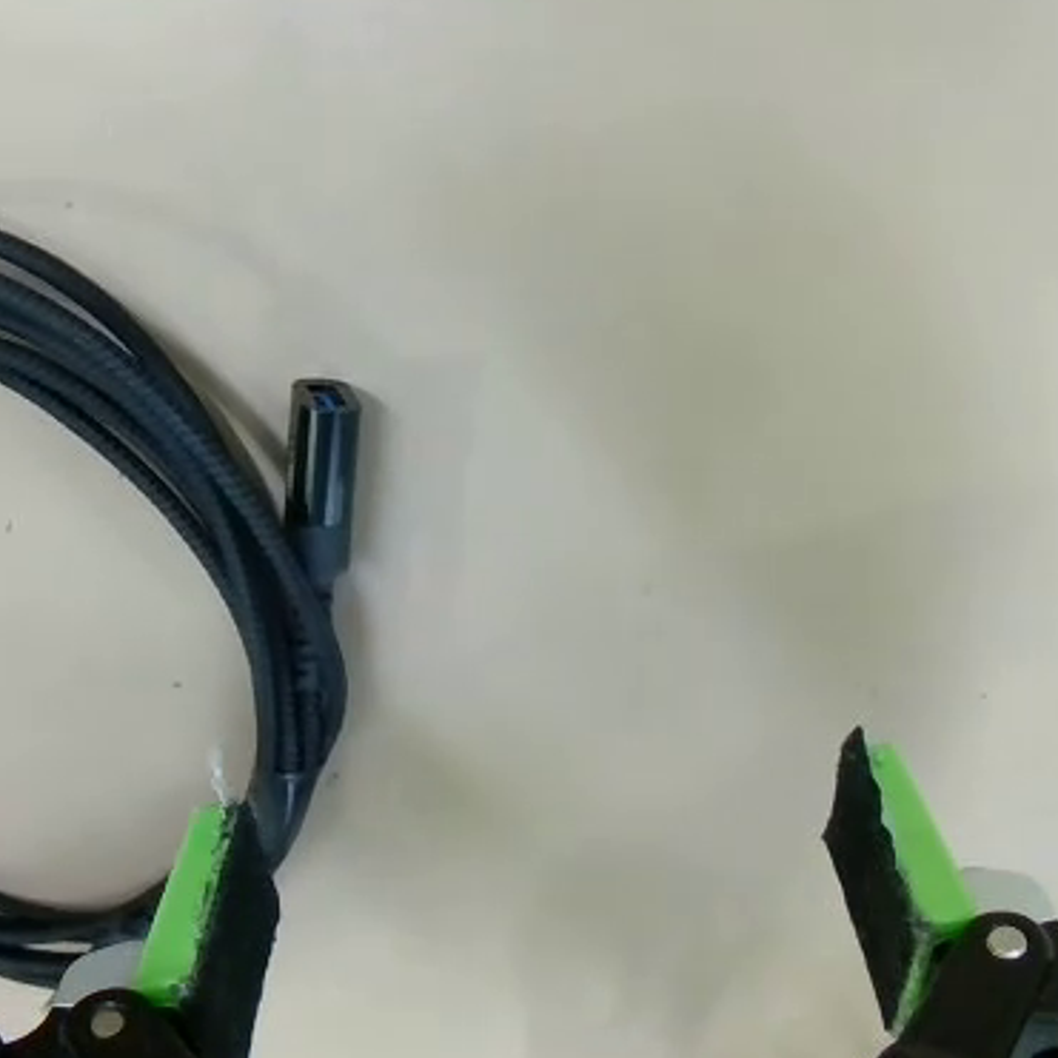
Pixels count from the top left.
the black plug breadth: 1.1 cm
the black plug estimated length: 3.5 cm
